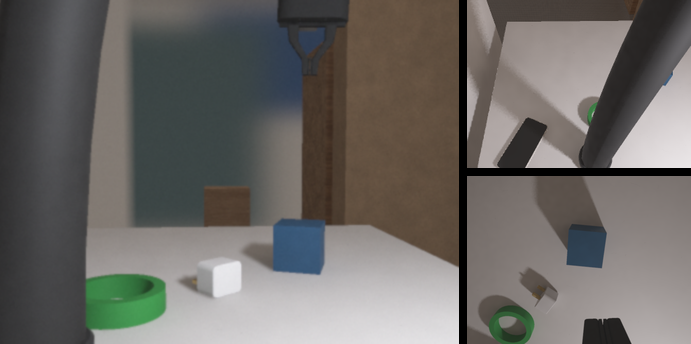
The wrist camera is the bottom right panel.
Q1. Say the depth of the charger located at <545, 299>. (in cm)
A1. 36.1 cm

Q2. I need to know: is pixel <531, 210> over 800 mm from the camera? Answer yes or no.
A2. no

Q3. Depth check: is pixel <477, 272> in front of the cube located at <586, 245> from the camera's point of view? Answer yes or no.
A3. no

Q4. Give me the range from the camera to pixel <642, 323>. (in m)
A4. 0.414 m

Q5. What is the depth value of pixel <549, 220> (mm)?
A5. 342 mm

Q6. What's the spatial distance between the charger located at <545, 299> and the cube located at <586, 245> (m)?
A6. 0.149 m

